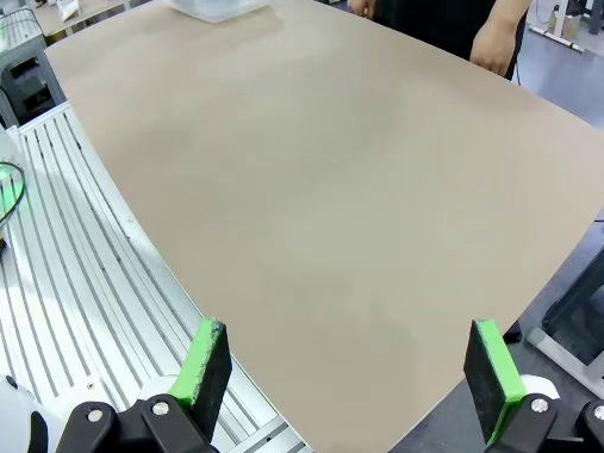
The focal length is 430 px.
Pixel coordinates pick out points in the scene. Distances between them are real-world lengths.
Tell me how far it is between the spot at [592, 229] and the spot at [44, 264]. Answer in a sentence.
The real-world distance between the spot at [592, 229] and the spot at [44, 264] is approximately 72.0 in.
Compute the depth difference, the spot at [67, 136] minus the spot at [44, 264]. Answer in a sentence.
The depth of the spot at [67, 136] exceeds that of the spot at [44, 264] by 10.1 in.
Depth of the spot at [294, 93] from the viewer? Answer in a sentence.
The camera is separated from the spot at [294, 93] by 25.1 in.
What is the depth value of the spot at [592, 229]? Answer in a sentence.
The range from the camera to the spot at [592, 229] is 58.4 in.
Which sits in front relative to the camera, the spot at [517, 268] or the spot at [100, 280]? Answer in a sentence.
Looking at the spot at [517, 268] and the spot at [100, 280], the camera sits closer to the spot at [517, 268].
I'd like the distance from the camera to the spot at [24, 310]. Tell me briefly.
The spot at [24, 310] is at a depth of 22.9 in.
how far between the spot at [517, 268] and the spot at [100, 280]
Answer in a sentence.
The direct distance between the spot at [517, 268] and the spot at [100, 280] works out to 22.5 in.
